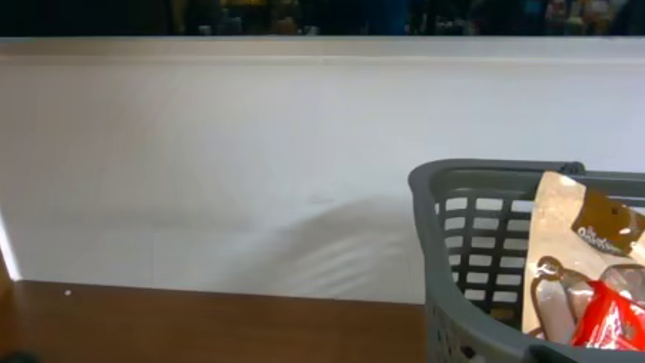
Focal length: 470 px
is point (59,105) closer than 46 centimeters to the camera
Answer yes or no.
no
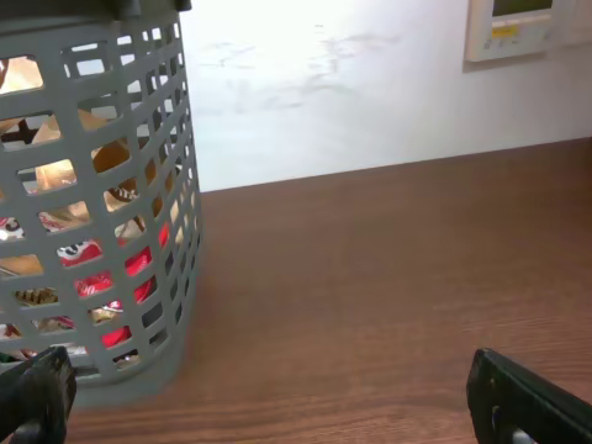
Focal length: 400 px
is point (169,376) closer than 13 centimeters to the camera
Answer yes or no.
no
